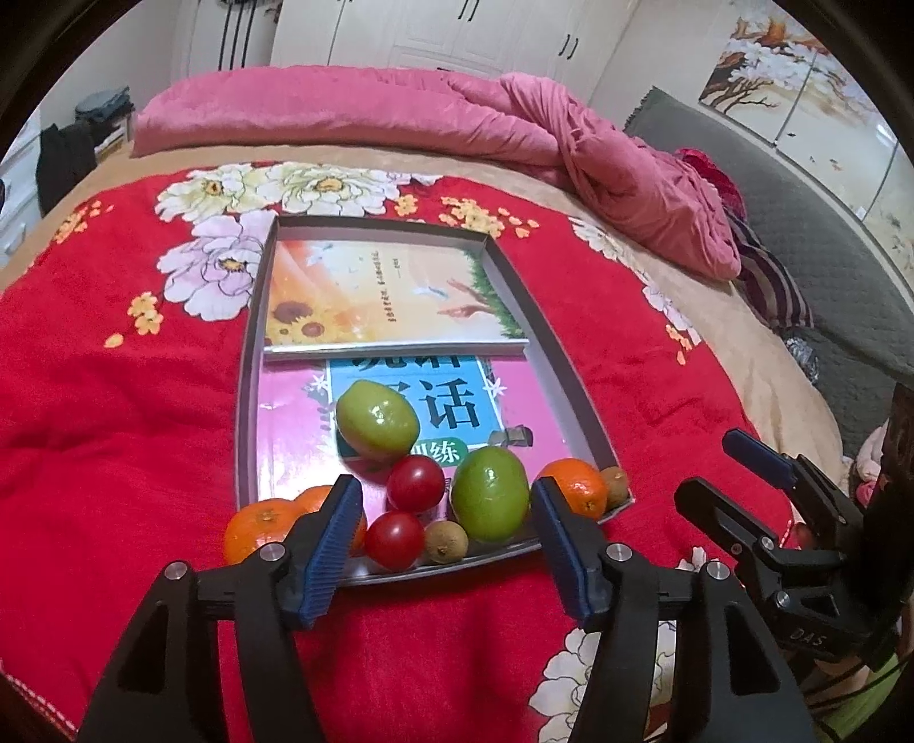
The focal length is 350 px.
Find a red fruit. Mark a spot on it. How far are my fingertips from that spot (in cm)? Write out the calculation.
Where the fingertips would meet: at (449, 482), depth ≈ 13.1 cm
Red fruit: at (417, 478), depth ≈ 17.3 cm
Ahead = object depth - fingertip depth = 17.3 - 13.1 = 4.2 cm
Right of the fingertips ≈ -1.6 cm
Down from the fingertips ≈ 0.9 cm
Distance = √(ahead² + right² + down²) = √(4.2² + (-1.6)² + 0.9²) = 4.6 cm
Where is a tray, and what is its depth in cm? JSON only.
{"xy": [531, 403], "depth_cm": 26.6}
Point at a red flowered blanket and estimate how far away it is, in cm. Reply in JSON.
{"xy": [157, 442], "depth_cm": 16.1}
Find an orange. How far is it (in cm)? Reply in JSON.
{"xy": [582, 486], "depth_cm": 16.2}
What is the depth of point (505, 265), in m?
0.333
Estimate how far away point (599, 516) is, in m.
0.164
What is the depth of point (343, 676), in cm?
12.4
